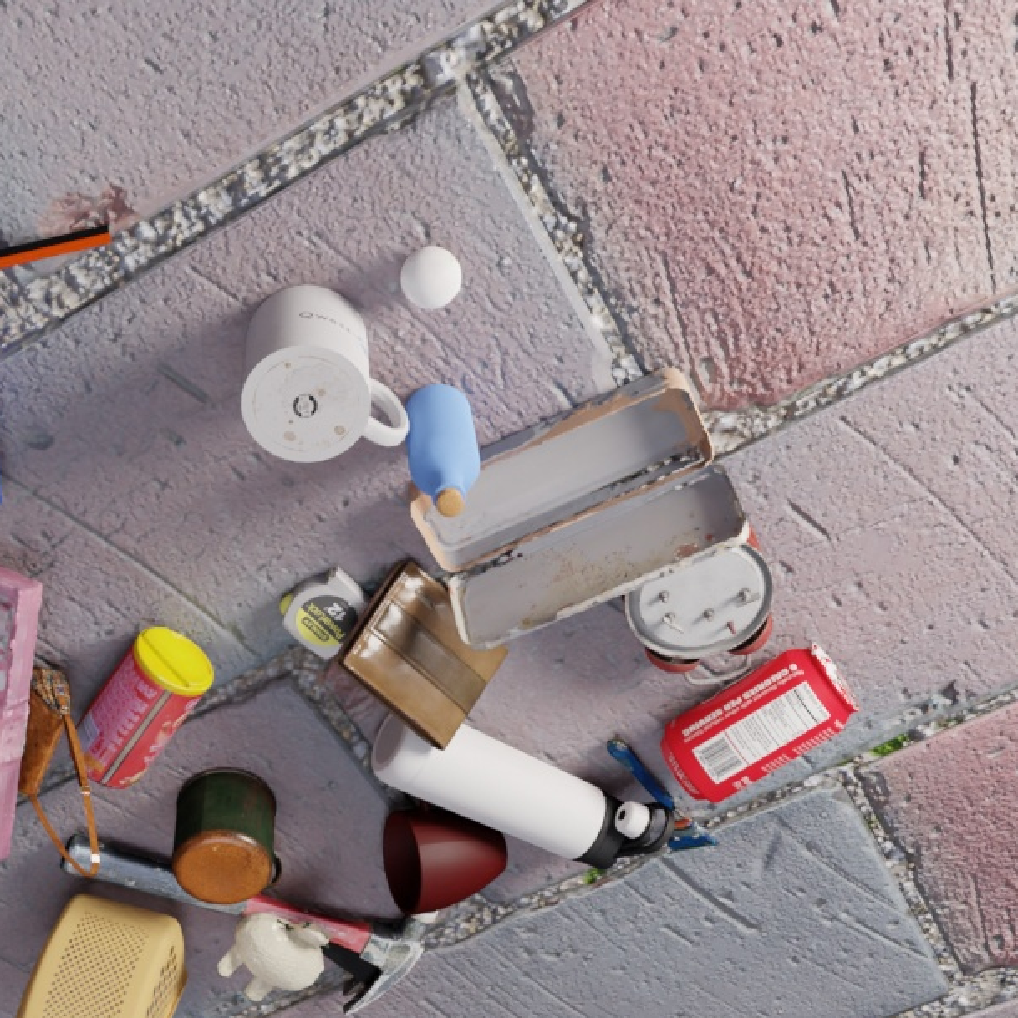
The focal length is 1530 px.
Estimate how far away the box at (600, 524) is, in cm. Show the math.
Edge pixels: (430, 554), (709, 436)
True span ≈ 21.4 cm
Span in the image = √((709 − 430)² + (554 − 436)²) = 303 px
Distance from the camera = focal length × true span / span in the image = 1530 × 21.4 / 303 = 108.1 cm
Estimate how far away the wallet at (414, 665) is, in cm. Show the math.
Edge pixels: (370, 602), (479, 697)
True span ≈ 11.0 cm
Span in the image = √((479 − 370)² + (697 − 602)²) = 145 px
Distance from the camera = focal length × true span / span in the image = 1530 × 11.0 / 145 = 116.1 cm
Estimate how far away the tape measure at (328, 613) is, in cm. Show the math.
Edge pixels: (349, 575), (298, 641)
True span ≈ 6.4 cm
Span in the image = √((349 − 298)² + (641 − 575)²) = 83 px
Distance from the camera = focal length × true span / span in the image = 1530 × 6.4 / 83 = 118.0 cm
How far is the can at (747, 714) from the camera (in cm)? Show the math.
Edge pixels: (673, 778), (843, 677)
True span ≈ 15.5 cm
Span in the image = √((843 − 673)² + (778 − 677)²) = 198 px
Distance from the camera = focal length × true span / span in the image = 1530 × 15.5 / 198 = 119.8 cm
